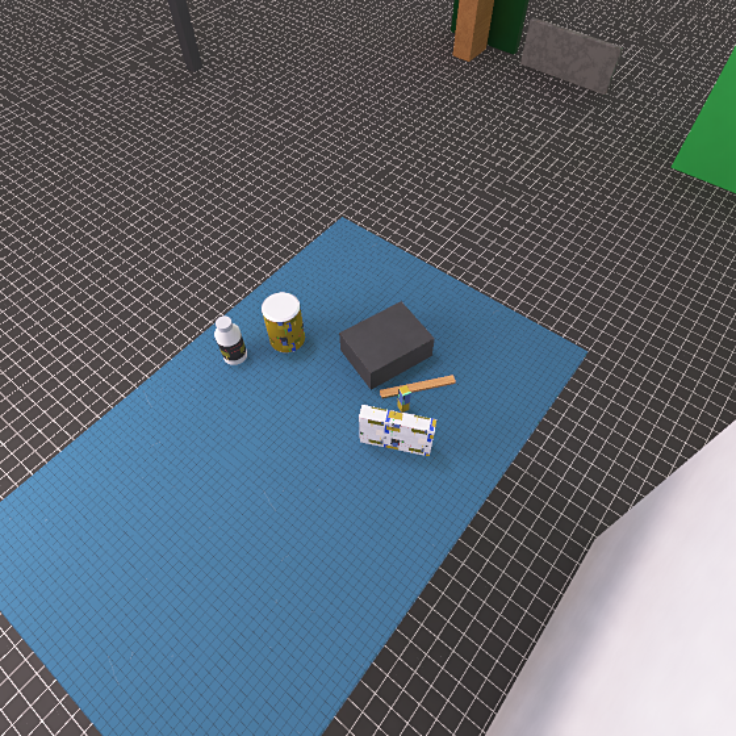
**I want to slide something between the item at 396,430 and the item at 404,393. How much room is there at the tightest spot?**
52mm

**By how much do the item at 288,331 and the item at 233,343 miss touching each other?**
50mm

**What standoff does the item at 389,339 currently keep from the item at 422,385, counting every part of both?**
13mm

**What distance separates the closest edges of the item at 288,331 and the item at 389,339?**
78mm

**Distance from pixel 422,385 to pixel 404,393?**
89mm

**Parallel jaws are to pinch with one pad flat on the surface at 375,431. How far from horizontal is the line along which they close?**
0 deg

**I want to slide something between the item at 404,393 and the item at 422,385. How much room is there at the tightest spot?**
18mm

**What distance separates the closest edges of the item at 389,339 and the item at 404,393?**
57mm

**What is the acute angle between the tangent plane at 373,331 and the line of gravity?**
90 deg

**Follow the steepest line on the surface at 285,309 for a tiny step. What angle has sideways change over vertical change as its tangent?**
89 deg

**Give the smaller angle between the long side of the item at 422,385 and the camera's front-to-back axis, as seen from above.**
77 deg

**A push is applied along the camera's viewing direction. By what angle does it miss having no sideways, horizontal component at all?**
33 deg

